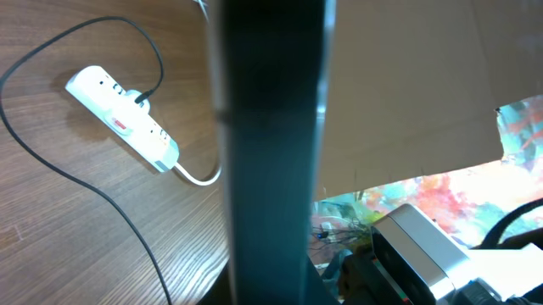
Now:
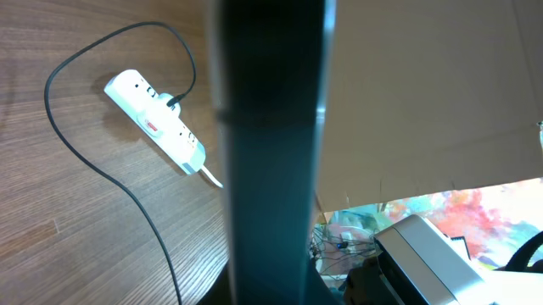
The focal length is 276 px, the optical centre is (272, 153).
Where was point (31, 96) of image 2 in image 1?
out of view
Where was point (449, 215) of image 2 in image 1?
[421, 200]
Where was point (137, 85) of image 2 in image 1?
[101, 82]
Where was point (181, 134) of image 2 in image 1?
[152, 131]
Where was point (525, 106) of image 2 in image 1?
[484, 93]
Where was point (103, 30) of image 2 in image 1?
[60, 24]
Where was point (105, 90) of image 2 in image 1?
[67, 87]
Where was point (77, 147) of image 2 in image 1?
[38, 149]
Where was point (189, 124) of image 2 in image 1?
[160, 121]
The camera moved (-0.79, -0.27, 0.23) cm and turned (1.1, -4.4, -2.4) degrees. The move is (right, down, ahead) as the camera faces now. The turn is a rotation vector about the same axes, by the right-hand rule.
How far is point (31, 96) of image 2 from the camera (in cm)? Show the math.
Match in image 1: out of view, so can't triangulate
Depth ~ 33.7 cm
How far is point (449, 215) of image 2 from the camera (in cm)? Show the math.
Match in image 1: (421, 200)
Lens distortion: small
With the camera's turn undone = (421, 200) rotated by (-1.1, 4.4, 2.4) degrees = (448, 215)
Disparity in x = 448 - 449 = -1 px, too small to triangulate
Depth ~ 222.0 cm
